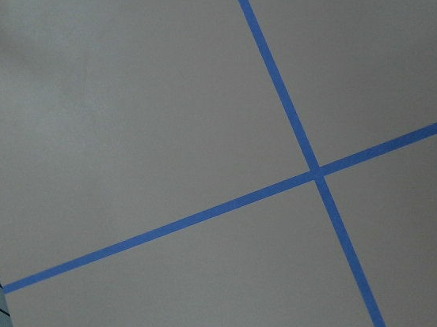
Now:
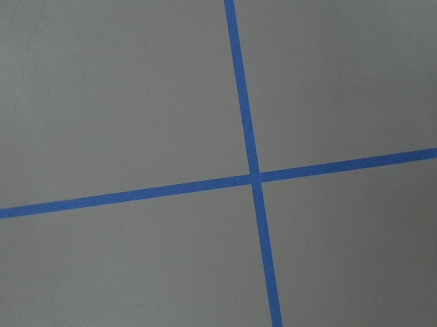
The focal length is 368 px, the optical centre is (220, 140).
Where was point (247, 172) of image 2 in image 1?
[307, 169]
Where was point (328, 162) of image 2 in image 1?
[387, 140]
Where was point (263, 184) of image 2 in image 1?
[326, 177]
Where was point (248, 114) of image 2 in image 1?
[294, 112]
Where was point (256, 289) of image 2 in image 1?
[344, 281]
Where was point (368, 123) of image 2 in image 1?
[420, 91]
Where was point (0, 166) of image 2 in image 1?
[85, 214]
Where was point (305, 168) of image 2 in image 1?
[364, 152]
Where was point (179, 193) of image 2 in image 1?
[247, 204]
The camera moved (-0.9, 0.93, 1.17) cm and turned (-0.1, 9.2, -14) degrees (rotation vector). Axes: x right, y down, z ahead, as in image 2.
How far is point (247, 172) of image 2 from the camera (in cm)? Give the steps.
In image 1: (307, 169)
Lens distortion: small
With the camera's turn undone = (307, 169) rotated by (0.1, -9.2, 14) degrees = (238, 180)
Disparity in x = 238 - 247 = -9 px, too small to triangulate
Depth ≈ 36.7 cm
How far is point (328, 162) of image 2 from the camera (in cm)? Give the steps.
In image 1: (387, 140)
Lens distortion: small
With the camera's turn undone = (387, 140) rotated by (0.1, -9.2, 14) degrees = (316, 171)
Disparity in x = 316 - 328 = -12 px
Pixels from centre = 316 - 220 = 96 px
Depth = (focal length * move right - pixels from centre * move ahead) / disparity = (368 * (-0.9) - 96 * 1.17) / (-12) = (-331.2 - 112.32) / (-12) = -443.52 / (-12) = 37.0 cm
